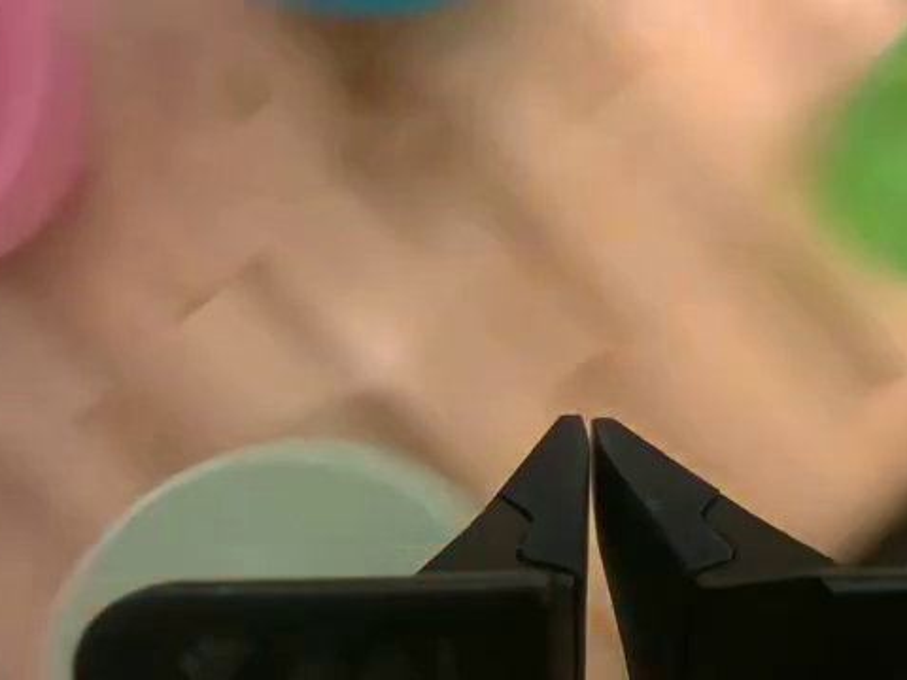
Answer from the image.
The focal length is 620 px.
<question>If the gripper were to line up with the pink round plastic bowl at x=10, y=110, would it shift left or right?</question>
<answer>left</answer>
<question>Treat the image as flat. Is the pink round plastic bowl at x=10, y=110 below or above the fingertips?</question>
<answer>above</answer>
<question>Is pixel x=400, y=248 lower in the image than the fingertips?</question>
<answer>no</answer>
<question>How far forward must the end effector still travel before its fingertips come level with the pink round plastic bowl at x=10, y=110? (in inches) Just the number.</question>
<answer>6.5</answer>
